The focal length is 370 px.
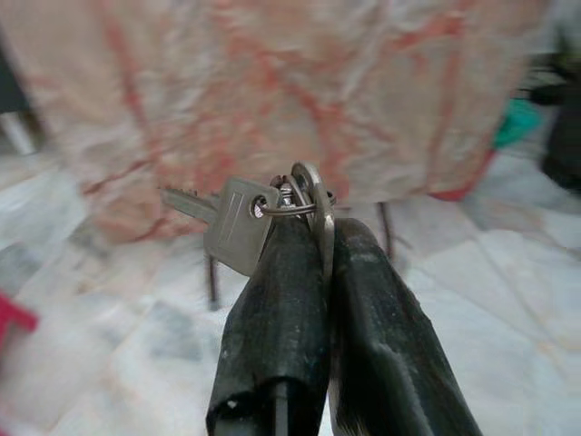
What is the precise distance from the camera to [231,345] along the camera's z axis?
0.060 metres

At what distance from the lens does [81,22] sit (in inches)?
19.15

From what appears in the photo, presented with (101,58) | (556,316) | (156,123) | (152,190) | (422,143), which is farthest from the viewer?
(556,316)

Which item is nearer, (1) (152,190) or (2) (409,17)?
(2) (409,17)

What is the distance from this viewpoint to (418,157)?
31.59 inches

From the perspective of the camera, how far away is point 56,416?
2.457 ft

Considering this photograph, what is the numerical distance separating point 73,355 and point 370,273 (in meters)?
0.964

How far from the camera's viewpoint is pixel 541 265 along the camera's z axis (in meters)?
0.987

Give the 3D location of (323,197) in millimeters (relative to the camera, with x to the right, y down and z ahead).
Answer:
(8, -3, 82)

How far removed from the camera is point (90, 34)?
1.632 feet

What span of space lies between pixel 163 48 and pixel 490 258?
95.6cm

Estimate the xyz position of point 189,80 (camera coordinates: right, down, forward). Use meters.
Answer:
(-0.156, -0.205, 0.566)

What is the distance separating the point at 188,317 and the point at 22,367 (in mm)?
369

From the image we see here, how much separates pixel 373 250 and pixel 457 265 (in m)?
1.030

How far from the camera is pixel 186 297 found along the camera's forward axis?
0.919 m

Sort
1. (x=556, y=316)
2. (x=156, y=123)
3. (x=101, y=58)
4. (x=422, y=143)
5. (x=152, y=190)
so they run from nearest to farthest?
(x=101, y=58)
(x=156, y=123)
(x=152, y=190)
(x=422, y=143)
(x=556, y=316)

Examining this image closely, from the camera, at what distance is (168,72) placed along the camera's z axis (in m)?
0.552

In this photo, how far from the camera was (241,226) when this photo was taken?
111mm

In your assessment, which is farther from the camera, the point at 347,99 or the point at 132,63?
the point at 347,99

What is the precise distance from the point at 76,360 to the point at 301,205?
36.82 inches

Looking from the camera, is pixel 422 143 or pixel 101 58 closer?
pixel 101 58

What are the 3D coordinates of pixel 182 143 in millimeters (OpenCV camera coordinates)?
(-185, -119, 634)

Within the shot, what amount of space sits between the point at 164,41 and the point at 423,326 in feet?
1.871
